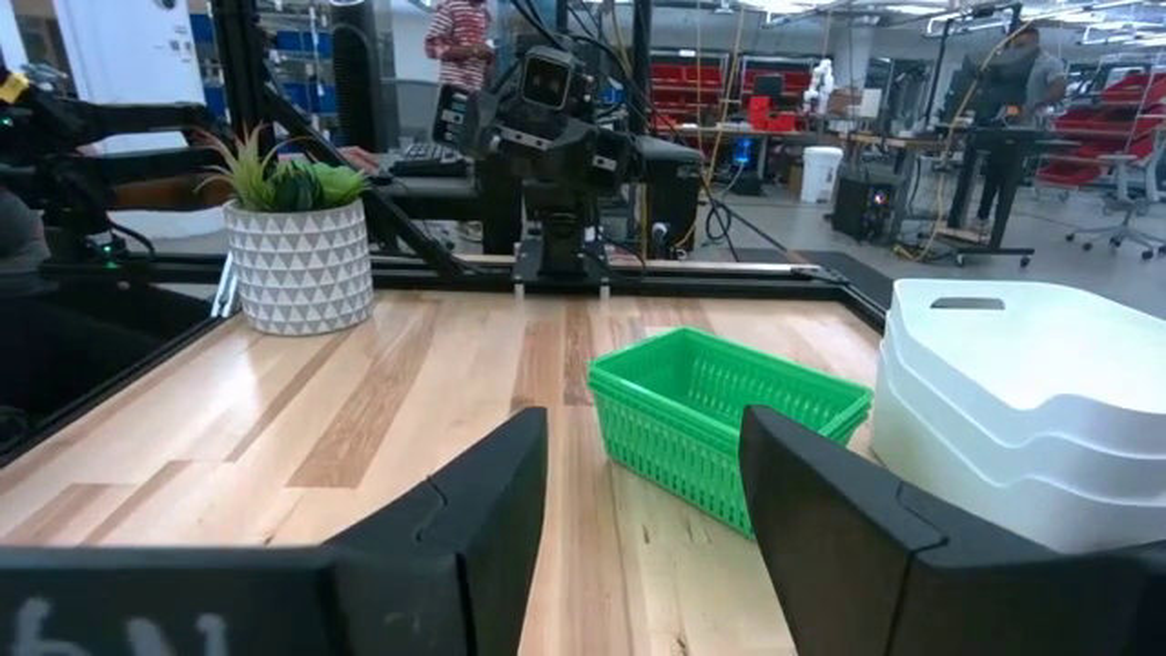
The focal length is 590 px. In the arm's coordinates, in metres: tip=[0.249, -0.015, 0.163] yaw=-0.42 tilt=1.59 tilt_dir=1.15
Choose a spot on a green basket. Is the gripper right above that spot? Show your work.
Green basket: pixel (702, 374)
Where the gripper would land: below the image
Error right in the image ~ 0.088 m
Error up in the image ~ 0.344 m
Image right, in the arm's axes = (cos(yaw), sin(yaw)) = (cos(-0.42), sin(-0.42)) = (0.913, -0.408)
Image up, in the arm's axes = (-sin(yaw), cos(yaw)) = (0.408, 0.913)
Move = error right * image right + error up * image up = 0.088 * (0.913, -0.408) + 0.344 * (0.408, 0.913) = (0.221, 0.278) m
Target = tip + move = (0.249, -0.015) + (0.221, 0.278) = (0.470, 0.263) m
Length of the move = sqrt(0.221**2 + 0.278**2) = 0.355 m
Lined up (within 0.02 m)? 0.355 >= 0.02, so no
